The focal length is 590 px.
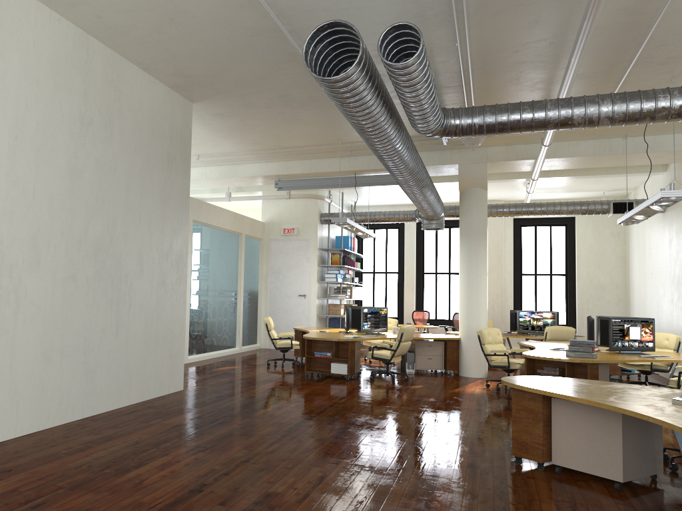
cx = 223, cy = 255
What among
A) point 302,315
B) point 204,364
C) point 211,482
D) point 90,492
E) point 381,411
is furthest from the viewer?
point 302,315

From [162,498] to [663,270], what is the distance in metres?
13.0

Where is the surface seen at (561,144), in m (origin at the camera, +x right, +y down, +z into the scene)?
(6.20, -2.03, 10.82)

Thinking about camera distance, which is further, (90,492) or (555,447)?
(555,447)

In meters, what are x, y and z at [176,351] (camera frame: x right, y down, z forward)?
(-0.69, 1.43, 8.79)

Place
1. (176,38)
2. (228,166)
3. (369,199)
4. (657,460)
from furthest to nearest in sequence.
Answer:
(369,199), (228,166), (176,38), (657,460)

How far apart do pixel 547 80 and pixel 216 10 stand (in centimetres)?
469

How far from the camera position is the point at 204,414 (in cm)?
717

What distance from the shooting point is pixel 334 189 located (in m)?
15.5

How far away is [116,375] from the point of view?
738 cm

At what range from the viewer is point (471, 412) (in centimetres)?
784

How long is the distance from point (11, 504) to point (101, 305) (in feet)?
10.7

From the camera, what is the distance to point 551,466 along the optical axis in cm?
536

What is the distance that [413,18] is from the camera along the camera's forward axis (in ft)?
20.5

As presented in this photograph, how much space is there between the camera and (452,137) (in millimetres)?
6883

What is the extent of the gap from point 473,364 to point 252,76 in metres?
7.20

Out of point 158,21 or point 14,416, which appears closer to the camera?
point 14,416

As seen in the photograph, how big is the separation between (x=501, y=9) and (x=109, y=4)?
13.2 ft

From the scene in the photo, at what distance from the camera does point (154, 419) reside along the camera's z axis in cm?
682

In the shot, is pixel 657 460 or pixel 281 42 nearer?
pixel 657 460

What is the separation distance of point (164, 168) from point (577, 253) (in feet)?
44.4

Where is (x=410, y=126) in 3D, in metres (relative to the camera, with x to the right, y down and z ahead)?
(3.23, -2.22, 10.16)

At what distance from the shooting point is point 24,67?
19.4 feet
